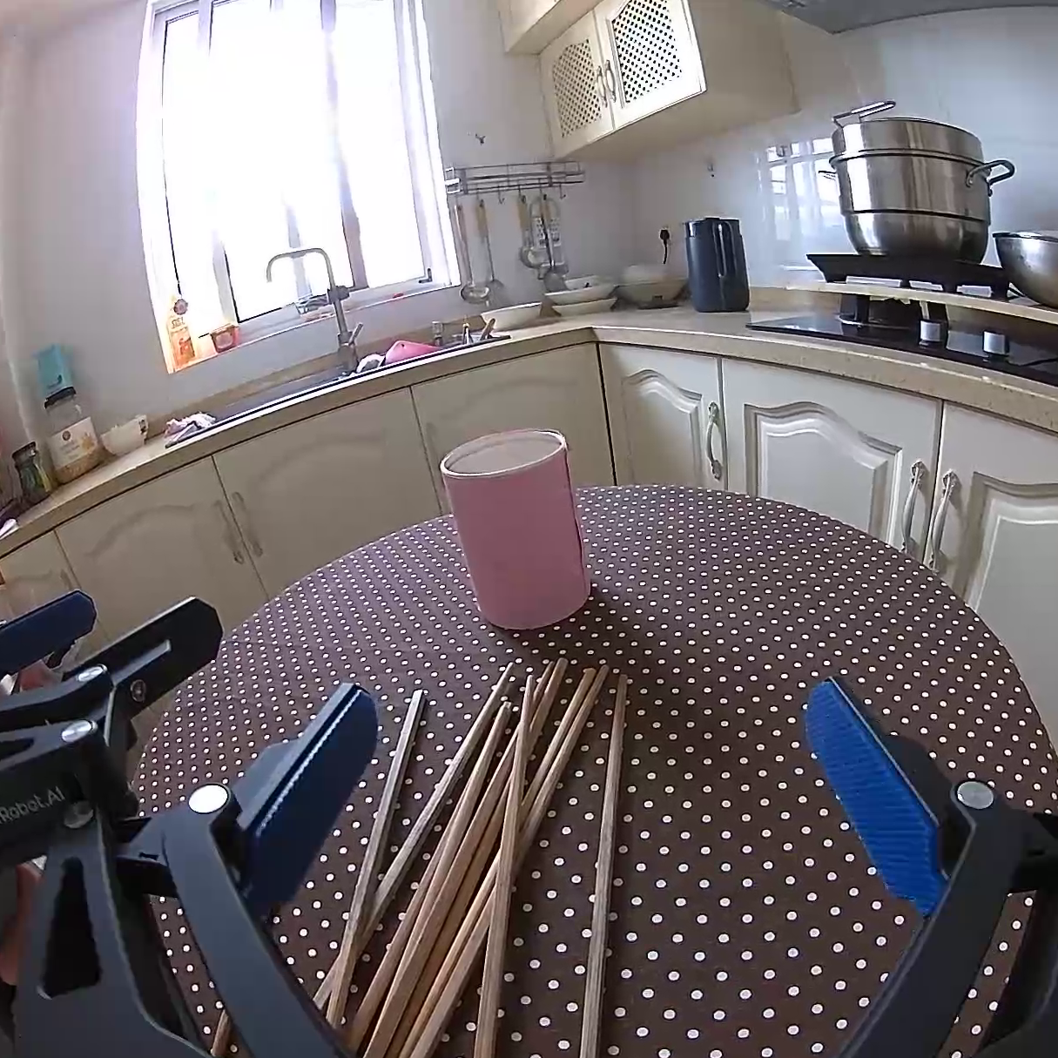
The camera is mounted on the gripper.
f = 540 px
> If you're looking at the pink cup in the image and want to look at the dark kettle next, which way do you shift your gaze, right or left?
right
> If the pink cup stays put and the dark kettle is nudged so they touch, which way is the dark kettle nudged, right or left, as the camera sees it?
left
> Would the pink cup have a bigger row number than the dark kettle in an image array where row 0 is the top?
yes
